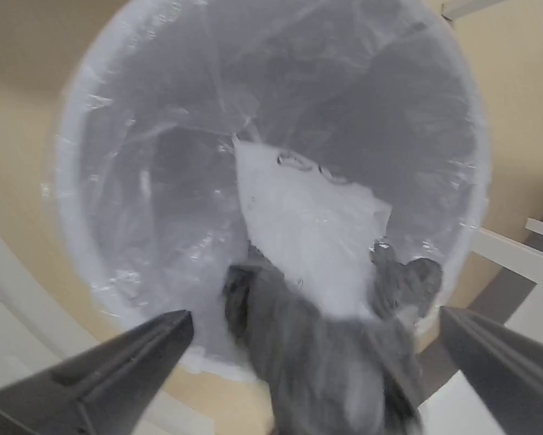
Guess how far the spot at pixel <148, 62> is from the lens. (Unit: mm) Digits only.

119

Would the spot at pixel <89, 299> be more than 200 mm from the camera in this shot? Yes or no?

Yes

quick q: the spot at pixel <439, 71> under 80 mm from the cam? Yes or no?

No

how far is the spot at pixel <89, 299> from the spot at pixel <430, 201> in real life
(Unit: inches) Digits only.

17.9

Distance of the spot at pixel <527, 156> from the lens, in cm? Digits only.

43.7

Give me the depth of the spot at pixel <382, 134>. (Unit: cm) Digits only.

19.6

